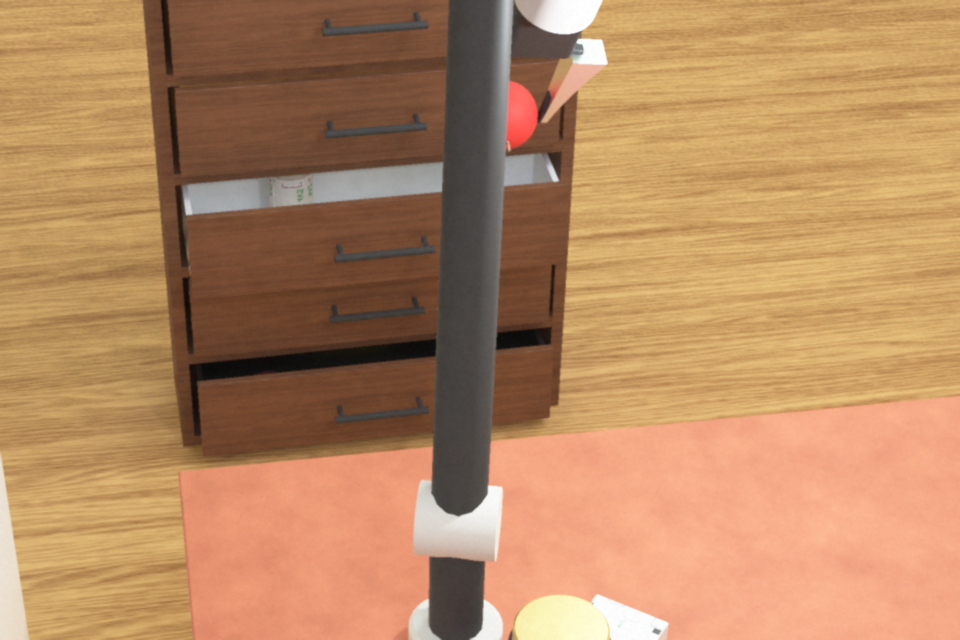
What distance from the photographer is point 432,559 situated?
171.1 cm

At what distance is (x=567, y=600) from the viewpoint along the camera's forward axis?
5.463 feet

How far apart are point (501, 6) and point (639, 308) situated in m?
1.925

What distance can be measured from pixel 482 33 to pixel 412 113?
130.4 cm

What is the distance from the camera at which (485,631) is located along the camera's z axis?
1764mm

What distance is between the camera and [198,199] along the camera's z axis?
290.3 cm

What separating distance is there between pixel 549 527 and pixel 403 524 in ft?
0.456

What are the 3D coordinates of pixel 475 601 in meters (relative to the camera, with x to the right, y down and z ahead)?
(-0.004, 0.241, 1.731)

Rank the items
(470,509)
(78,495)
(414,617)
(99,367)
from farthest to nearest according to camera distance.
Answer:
1. (99,367)
2. (78,495)
3. (414,617)
4. (470,509)

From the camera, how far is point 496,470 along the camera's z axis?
1988 mm

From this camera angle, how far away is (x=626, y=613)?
1.796 meters

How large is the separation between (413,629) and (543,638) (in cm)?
17.4

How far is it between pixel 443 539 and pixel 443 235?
0.269 m

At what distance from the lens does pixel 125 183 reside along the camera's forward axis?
3.633 meters

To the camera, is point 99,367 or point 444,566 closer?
point 444,566

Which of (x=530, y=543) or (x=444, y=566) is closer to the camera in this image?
(x=444, y=566)

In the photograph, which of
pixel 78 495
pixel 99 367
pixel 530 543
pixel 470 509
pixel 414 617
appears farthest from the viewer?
pixel 99 367

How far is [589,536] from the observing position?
1916 millimetres

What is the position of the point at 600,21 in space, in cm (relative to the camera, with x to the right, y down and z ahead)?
(24.8, -61.5, 416.5)

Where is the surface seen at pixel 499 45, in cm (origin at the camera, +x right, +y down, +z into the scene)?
(1.4, -20.2, 148.5)

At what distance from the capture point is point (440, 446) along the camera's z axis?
64.83 inches

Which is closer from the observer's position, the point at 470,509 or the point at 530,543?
the point at 470,509

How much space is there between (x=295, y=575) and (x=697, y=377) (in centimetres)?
146.2
